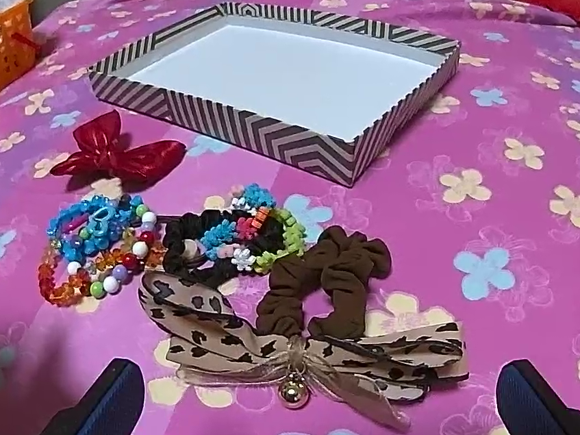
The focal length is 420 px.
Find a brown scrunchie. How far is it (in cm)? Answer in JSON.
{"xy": [338, 263], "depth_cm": 20.7}
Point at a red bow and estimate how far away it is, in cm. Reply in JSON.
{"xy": [103, 151], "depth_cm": 29.9}
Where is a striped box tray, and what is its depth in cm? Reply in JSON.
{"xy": [308, 90], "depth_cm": 37.6}
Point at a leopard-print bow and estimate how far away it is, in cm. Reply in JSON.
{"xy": [213, 346], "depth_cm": 18.0}
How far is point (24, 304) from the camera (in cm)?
22.6
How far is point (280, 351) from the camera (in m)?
0.183
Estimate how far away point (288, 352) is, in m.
0.182
